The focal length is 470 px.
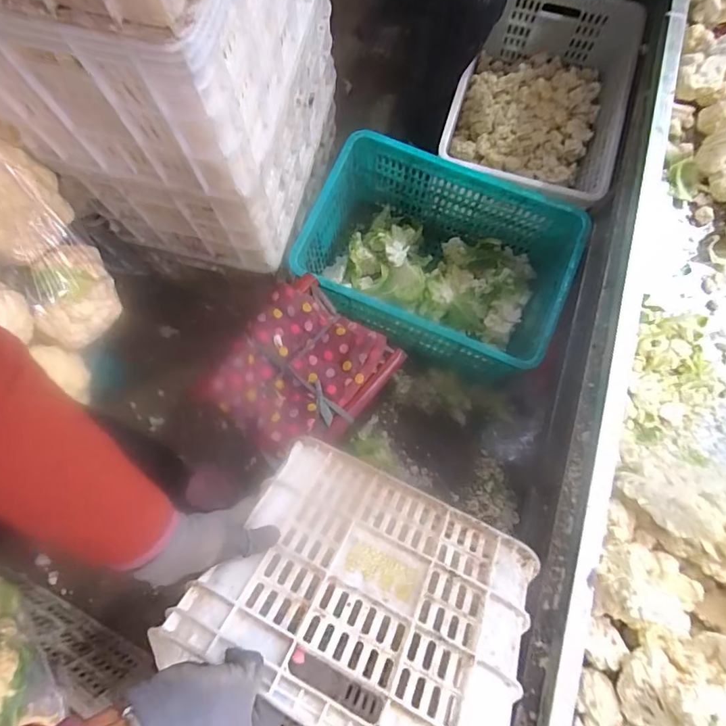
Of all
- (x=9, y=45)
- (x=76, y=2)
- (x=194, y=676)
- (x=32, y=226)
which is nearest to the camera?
(x=194, y=676)

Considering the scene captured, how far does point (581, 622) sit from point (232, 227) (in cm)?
75.7

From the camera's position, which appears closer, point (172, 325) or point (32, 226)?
point (32, 226)

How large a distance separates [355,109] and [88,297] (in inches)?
37.40

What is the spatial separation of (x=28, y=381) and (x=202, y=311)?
0.819 meters

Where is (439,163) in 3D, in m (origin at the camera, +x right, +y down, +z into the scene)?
(0.155, -0.411, 0.966)

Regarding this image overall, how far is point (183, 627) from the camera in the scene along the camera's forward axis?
17.20 inches

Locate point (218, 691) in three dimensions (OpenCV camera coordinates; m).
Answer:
(-0.112, 0.251, 0.366)

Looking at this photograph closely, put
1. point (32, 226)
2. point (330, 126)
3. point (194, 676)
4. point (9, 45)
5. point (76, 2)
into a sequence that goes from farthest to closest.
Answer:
point (330, 126)
point (32, 226)
point (9, 45)
point (76, 2)
point (194, 676)

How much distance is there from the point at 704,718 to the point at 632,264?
23.44 inches

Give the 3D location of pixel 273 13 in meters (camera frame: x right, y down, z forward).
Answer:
(-0.119, -0.462, 0.609)

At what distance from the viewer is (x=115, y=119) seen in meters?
0.543

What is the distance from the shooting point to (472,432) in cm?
109.8

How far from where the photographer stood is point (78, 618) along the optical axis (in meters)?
0.987

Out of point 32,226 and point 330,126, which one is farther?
point 330,126

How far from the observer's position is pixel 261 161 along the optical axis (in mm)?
686

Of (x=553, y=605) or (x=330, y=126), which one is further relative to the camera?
(x=330, y=126)

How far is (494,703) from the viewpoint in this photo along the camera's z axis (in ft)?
1.501

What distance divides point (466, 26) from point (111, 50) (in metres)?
0.737

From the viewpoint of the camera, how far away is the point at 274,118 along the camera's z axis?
2.296 feet

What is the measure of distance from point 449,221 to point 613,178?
345mm

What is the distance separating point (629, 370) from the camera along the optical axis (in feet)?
2.441

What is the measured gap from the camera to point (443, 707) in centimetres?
44.0
